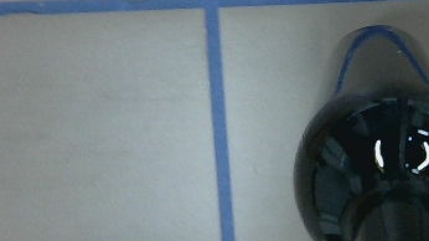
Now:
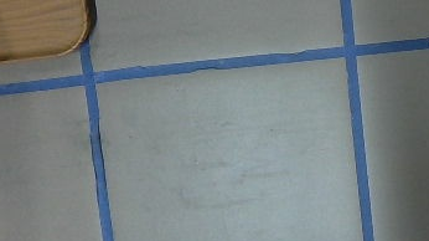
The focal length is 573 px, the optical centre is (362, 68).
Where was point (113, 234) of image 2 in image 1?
out of view
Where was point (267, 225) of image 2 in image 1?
[99, 217]
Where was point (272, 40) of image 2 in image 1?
out of view
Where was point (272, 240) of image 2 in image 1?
[105, 235]
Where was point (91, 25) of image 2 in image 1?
out of view
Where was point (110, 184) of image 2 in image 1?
out of view
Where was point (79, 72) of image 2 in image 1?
out of view
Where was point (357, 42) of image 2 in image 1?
out of view
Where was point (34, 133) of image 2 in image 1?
out of view
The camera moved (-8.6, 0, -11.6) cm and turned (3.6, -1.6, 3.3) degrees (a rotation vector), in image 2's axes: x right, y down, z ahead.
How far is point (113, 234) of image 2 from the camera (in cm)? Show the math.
In image 1: out of view, so can't triangulate
Estimated depth ~ 53.5 cm
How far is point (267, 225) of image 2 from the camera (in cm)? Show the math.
In image 1: (99, 217)
Lens distortion: small
Corrected for the turn = (99, 217) rotated by (-3.6, 1.6, -3.3) degrees = (123, 269)
Disparity in x = 123 - 267 = -144 px
Pixels from centre = 123 - 362 = -239 px
Depth = (focal length * move right - pixels from centre * move ahead) / disparity = (573 * (-8.6) - (-239) * (-11.6)) / (-144) = (-4927.8 - 2772.4) / (-144) = -7700.2 / (-144) = 53.5 cm
